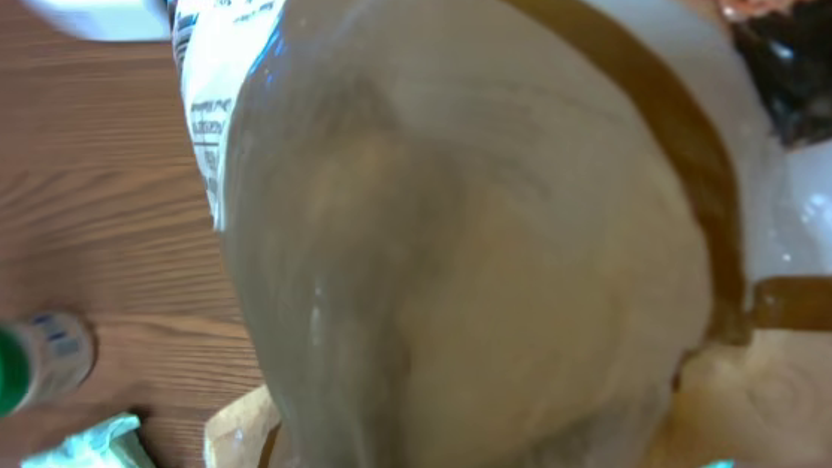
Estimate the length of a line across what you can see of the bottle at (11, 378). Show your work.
True size ≈ 6.2 cm
Edge pixels: (1, 322), (18, 410)
Apparent size = √((18 - 1)² + (410 - 322)²) = 90 px
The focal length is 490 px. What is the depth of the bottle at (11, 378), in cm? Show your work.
Distance from the camera = focal length × true size / apparent size = 490 × 6.2 / 90 = 33.8 cm
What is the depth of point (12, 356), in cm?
32.5
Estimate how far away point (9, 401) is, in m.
0.323
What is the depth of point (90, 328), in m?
0.398
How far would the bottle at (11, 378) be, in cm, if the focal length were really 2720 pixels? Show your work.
Distance from the camera = focal length × true size / apparent size = 2720 × 6.2 / 90 = 187.4 cm
